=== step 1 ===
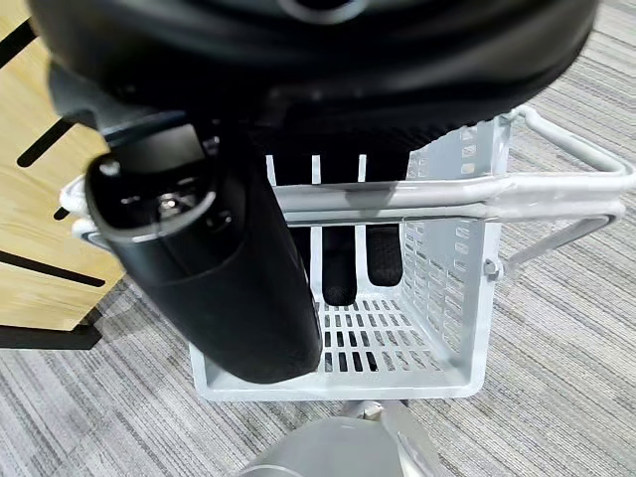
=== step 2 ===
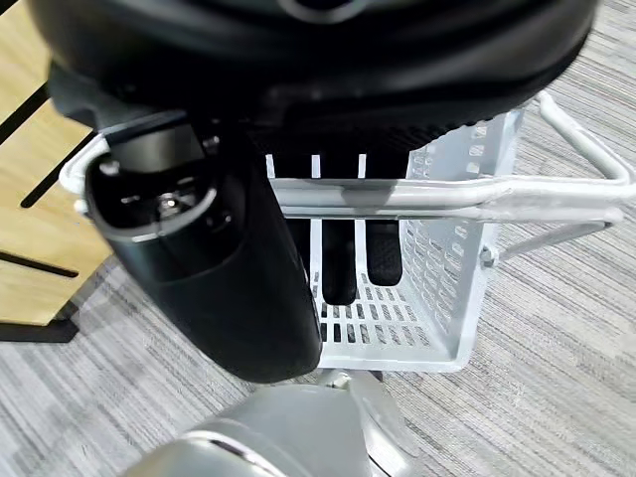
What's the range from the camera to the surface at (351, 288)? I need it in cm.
about 13.4cm

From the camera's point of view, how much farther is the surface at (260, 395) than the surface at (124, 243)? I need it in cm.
about 14.1cm

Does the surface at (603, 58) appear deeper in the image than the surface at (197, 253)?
yes

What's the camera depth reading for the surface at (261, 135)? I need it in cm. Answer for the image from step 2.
about 6.3cm

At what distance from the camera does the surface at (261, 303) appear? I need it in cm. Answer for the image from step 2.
about 6.9cm

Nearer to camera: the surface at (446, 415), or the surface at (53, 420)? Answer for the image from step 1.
the surface at (446, 415)

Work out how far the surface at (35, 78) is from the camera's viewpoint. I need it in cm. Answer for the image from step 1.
about 33.6cm

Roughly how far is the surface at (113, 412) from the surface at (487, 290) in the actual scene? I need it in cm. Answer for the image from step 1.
about 74.5cm

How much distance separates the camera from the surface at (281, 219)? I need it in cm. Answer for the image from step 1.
about 7.5cm

